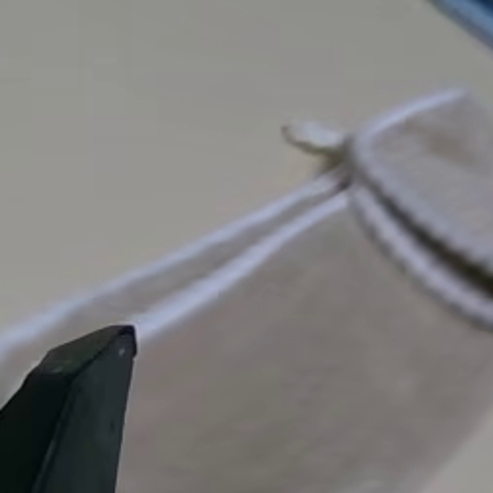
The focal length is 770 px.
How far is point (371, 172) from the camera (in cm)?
39.4
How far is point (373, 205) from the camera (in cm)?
38.8
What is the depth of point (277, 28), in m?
0.476
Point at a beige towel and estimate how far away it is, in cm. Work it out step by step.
Location: (334, 336)
Endpoints: (208, 238), (417, 487)
Size in pixels = √((417 − 208)² + (487 − 238)²) = 325 px
True size ≈ 13.3 cm
Distance = focal length × true size / size in pixels = 770 × 13.3 / 325 = 31.5 cm
